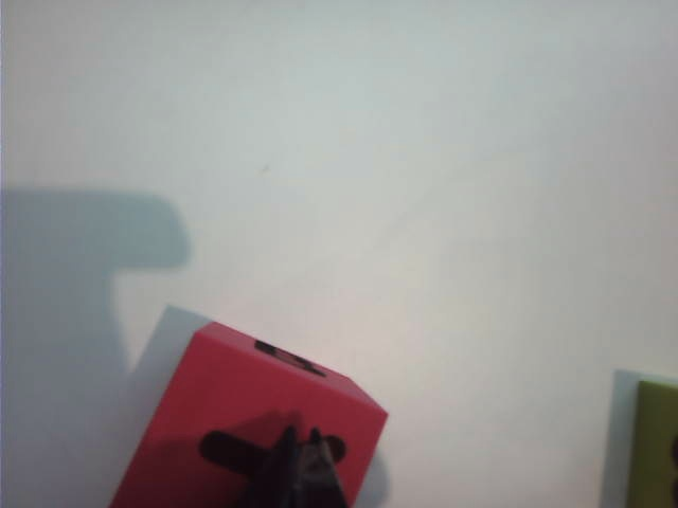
[request] Moving the lime green block at pixel (x=653, y=478) only sideways to close the gap with the red block at pixel (x=236, y=385), does it go left or right? Format: JSON
[reply] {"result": "left"}
[request] In 'the lime green block at pixel (x=653, y=478) is ___ the camera than the red block at pixel (x=236, y=385)', which phrase, farther from or closer to, would make the sentence right? Format: JSON
[reply] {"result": "farther from"}
[request] Printed on a clear overhead transparency and flipped over, which side of the lime green block at pixel (x=653, y=478) would the red block at pixel (x=236, y=385) show up on, right or left? Format: JSON
[reply] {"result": "right"}
[request] If the robot must leave behind whichever item appears nearer the top of the photo, which of the red block at pixel (x=236, y=385) or the lime green block at pixel (x=653, y=478) does it take? Format: JSON
[reply] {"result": "the lime green block"}
[request] If the image is read out row by row starting from the top, is the lime green block at pixel (x=653, y=478) reached before the red block at pixel (x=236, y=385)? Format: JSON
[reply] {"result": "no"}
